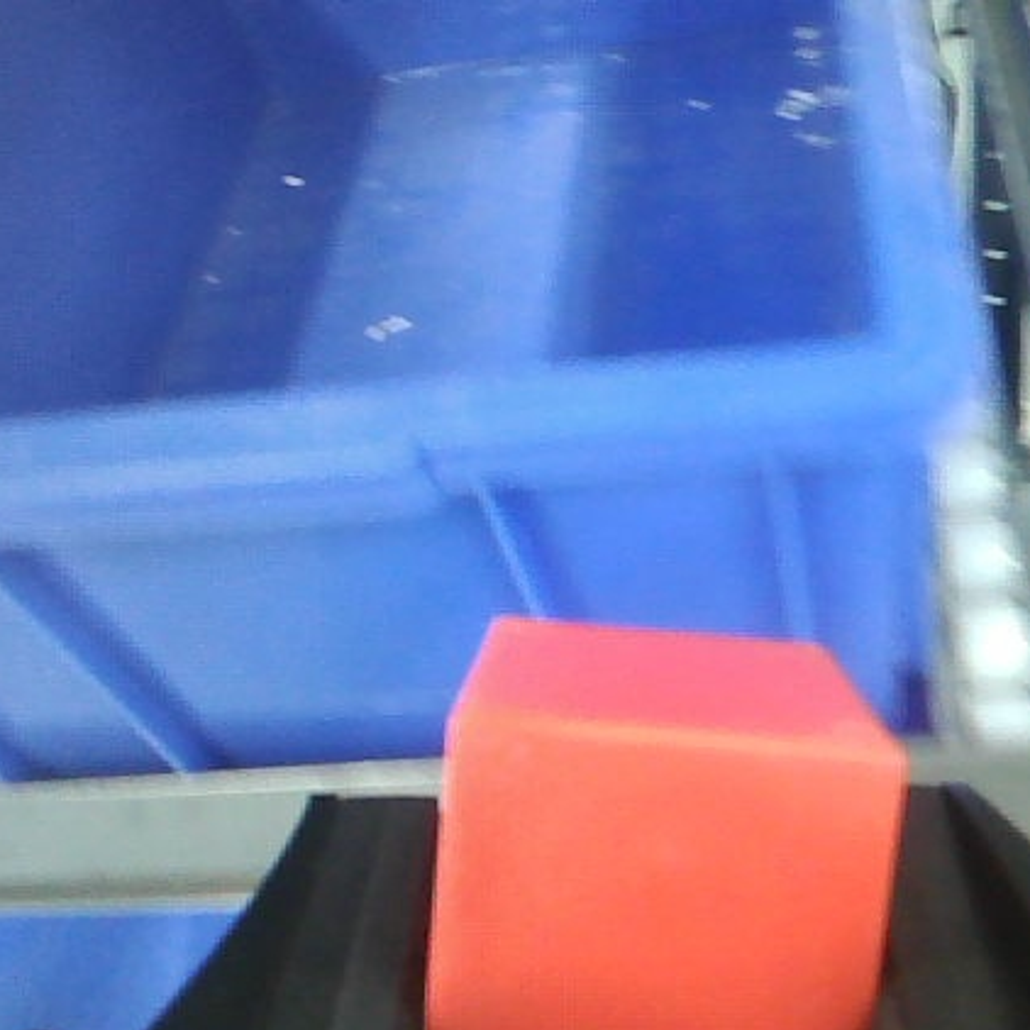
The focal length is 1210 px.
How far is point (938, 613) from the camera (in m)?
0.422
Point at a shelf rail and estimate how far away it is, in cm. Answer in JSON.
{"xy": [103, 833], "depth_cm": 41.7}
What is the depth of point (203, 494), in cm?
27.1
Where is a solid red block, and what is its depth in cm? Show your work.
Pixel: (662, 892)
Endpoints: (435, 878), (890, 915)
Apparent size = √((890 - 435)² + (915 - 878)²) = 457 px
True size ≈ 3.3 cm
Distance from the camera = focal length × true size / apparent size = 1210 × 3.3 / 457 = 8.7 cm
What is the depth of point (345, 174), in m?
0.641
